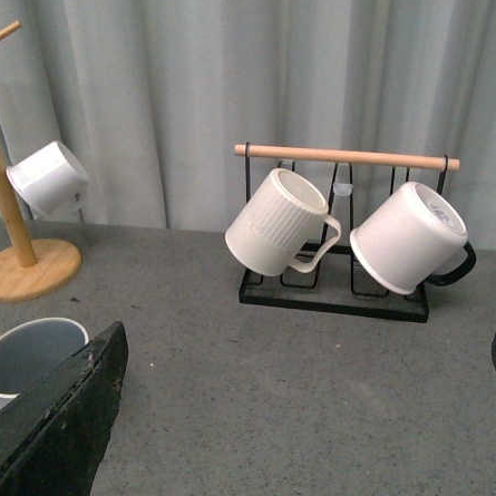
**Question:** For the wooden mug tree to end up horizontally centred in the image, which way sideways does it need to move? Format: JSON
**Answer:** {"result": "right"}

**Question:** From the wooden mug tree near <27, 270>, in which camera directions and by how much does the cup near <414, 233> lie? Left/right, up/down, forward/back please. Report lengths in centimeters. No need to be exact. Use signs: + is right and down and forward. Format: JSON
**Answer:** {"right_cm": 46, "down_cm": -5, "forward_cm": -15}

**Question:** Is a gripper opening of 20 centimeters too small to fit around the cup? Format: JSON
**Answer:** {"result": false}

